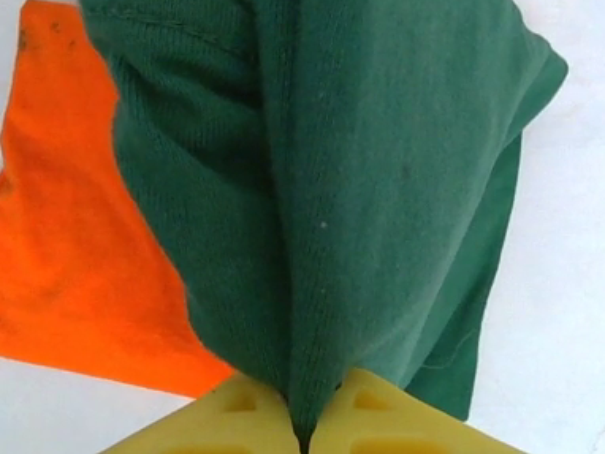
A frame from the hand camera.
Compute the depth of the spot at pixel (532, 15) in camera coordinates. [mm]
363mm
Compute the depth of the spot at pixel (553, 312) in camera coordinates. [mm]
353mm
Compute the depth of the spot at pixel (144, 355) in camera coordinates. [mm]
356mm
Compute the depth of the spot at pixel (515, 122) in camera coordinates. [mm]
342mm
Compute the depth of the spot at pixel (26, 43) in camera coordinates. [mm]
358mm
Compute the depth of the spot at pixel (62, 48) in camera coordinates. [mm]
360mm
